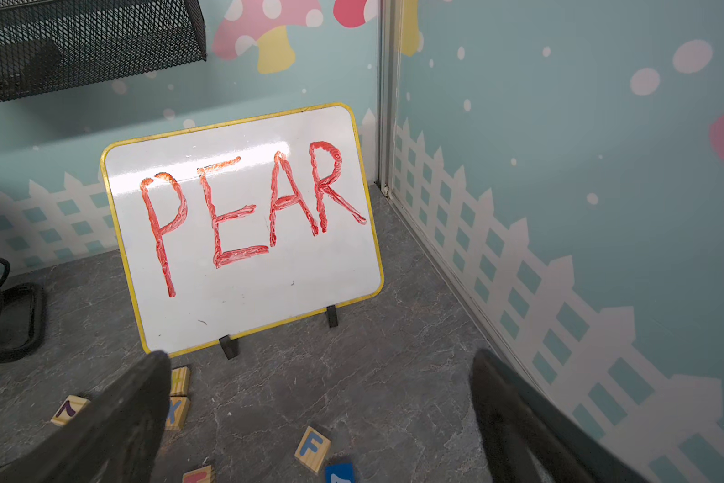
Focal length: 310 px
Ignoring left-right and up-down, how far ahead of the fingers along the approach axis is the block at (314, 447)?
Close to 13 centimeters.
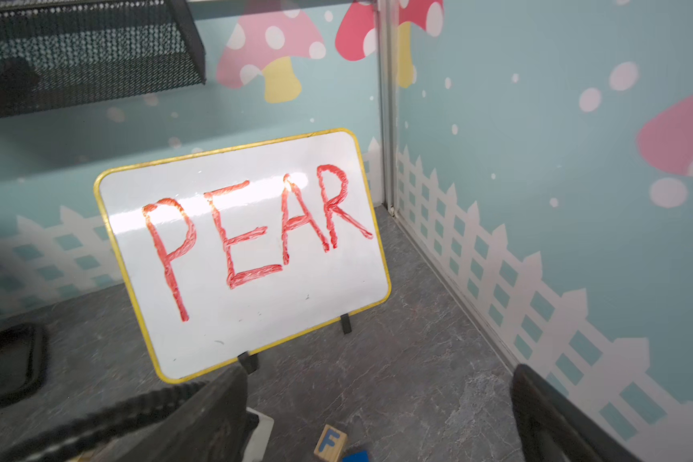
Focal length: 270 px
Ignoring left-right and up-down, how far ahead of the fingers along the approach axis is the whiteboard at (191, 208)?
Close to 28 centimeters.
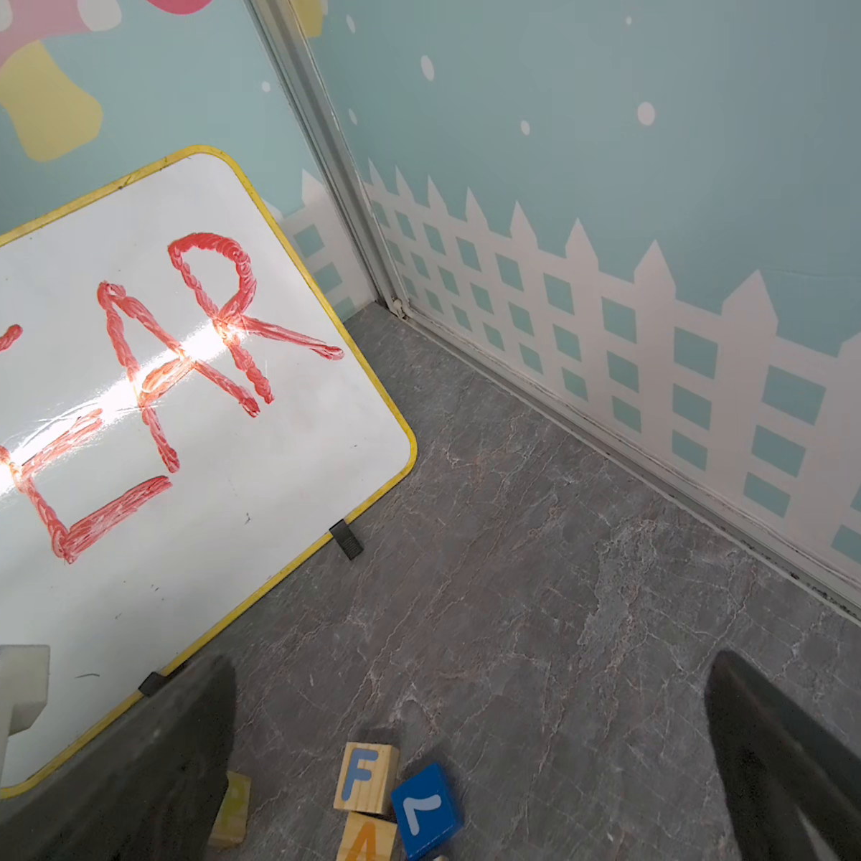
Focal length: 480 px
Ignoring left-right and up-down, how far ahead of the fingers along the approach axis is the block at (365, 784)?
Close to 10 centimeters.
